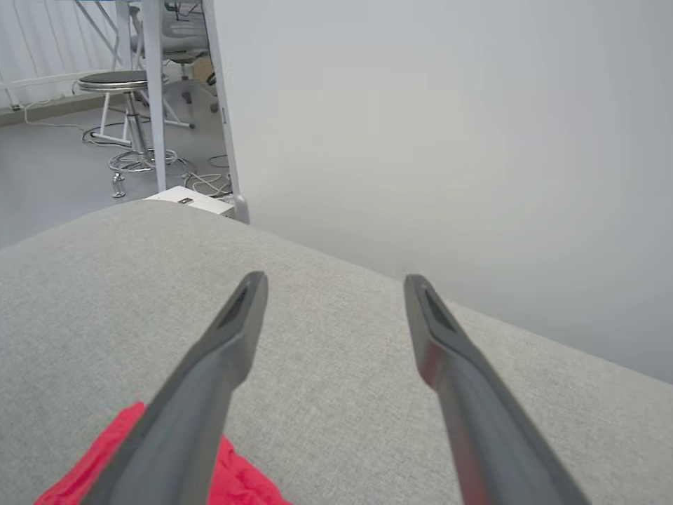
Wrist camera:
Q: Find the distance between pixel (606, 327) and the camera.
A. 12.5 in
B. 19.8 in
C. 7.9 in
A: B
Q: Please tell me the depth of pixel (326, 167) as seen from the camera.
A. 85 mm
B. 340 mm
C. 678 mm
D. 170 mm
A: C
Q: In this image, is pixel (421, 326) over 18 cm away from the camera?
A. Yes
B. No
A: B
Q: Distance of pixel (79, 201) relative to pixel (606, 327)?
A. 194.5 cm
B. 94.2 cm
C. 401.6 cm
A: A
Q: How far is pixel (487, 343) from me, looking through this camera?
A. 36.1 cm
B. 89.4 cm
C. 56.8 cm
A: A
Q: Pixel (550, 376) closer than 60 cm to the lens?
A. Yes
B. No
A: A
